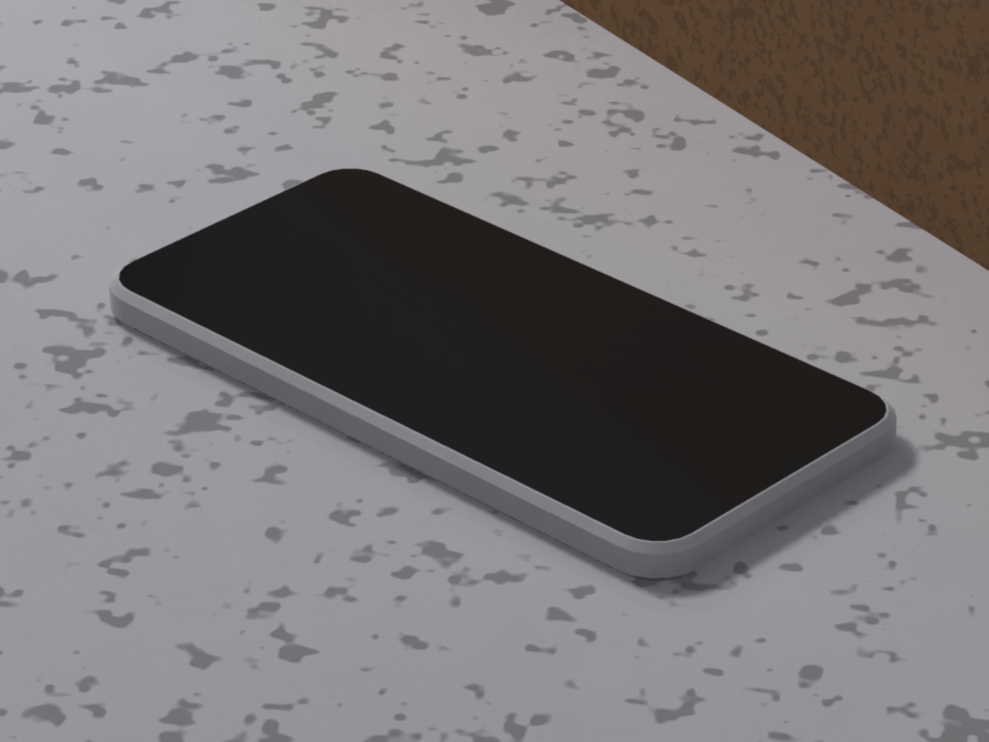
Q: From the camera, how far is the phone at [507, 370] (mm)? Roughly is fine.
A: 759
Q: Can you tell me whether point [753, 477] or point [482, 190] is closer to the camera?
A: point [753, 477]
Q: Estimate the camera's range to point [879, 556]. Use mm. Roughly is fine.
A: 718
